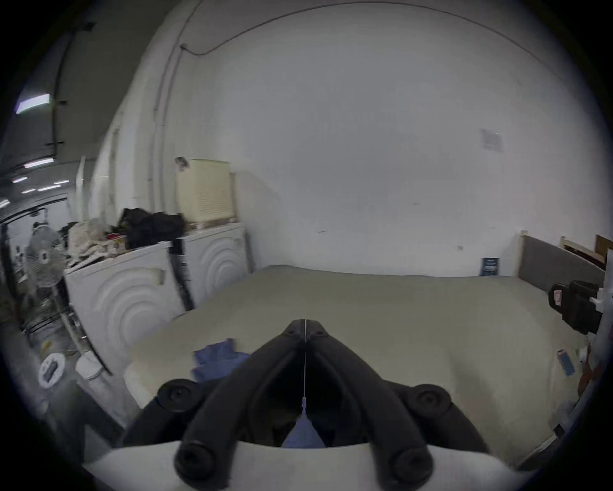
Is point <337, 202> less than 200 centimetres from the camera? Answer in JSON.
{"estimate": true}
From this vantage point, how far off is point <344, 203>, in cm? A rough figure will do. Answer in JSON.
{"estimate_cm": 116}
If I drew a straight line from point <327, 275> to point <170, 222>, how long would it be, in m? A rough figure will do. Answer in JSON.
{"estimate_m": 1.01}
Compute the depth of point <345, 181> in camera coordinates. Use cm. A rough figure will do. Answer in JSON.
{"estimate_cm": 112}
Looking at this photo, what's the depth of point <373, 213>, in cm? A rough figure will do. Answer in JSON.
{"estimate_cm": 111}
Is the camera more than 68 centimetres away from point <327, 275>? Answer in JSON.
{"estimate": true}
